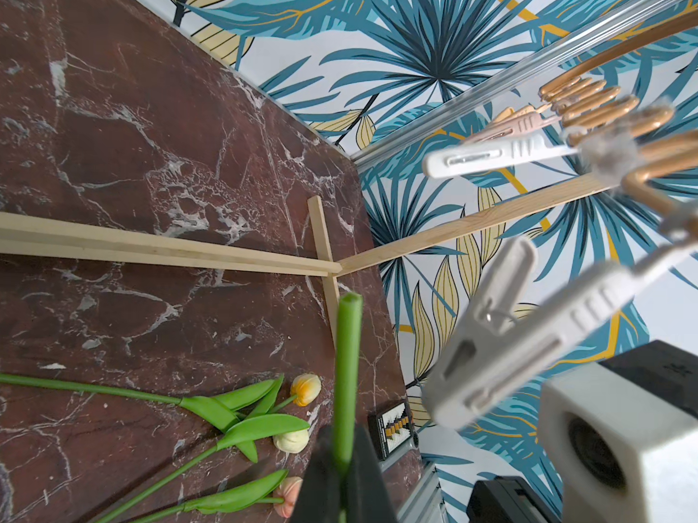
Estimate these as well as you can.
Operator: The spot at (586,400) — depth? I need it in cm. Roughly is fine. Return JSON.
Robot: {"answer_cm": 10}
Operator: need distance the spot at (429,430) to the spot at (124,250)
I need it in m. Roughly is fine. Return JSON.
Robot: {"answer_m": 0.74}
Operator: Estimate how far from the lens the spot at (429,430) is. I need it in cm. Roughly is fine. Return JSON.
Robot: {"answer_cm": 78}
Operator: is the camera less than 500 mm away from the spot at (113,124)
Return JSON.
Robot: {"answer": true}
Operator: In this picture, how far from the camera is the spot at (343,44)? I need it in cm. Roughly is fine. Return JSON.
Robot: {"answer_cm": 58}
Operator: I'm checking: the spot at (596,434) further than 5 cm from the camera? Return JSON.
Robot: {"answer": true}
